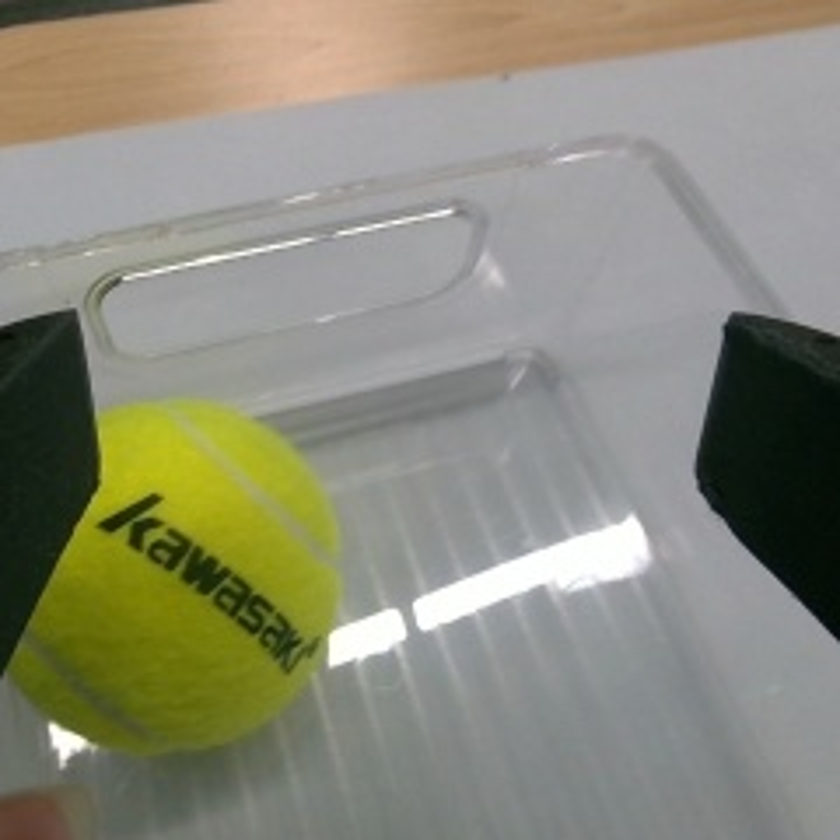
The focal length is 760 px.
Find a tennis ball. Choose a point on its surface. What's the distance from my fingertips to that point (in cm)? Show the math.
Where the fingertips would meet: pixel (383, 387), depth ~ 10.8 cm
Tennis ball: pixel (173, 649), depth ~ 12.7 cm
Forward = object depth - fingertip depth = 12.7 - 10.8 = 1.9 cm
Right of the fingertips ~ -3.4 cm
Down from the fingertips ~ 4.3 cm
Distance = sqrt(forward**2 + right**2 + down**2) = sqrt(1.9**2 + (-3.4)**2 + 4.3**2) = 5.8 cm
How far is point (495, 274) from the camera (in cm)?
23.7
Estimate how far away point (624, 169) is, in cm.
16.2
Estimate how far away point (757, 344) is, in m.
0.091
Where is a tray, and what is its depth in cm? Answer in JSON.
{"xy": [460, 316], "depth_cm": 22.8}
